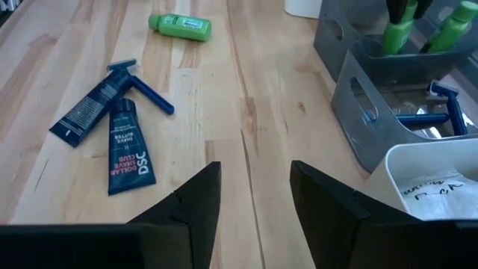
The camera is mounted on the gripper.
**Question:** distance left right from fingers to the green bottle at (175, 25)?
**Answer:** Left: 4.3 in.

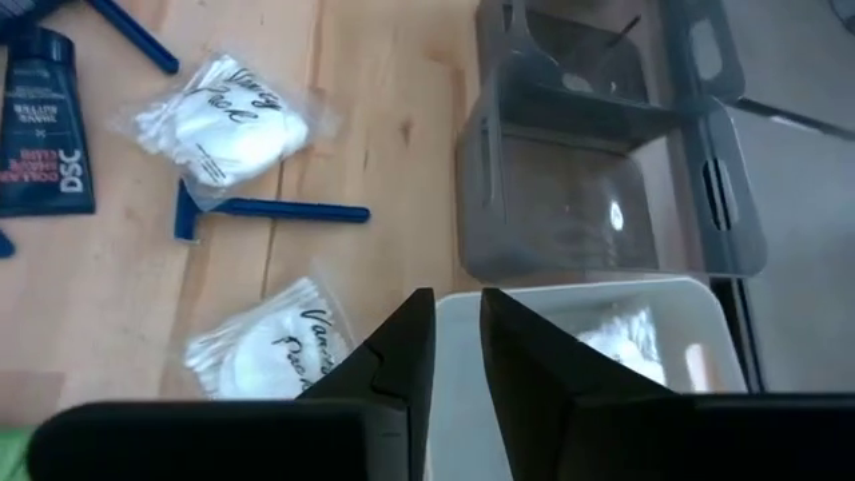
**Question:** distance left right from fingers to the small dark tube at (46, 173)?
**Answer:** Left: 8.6 in.

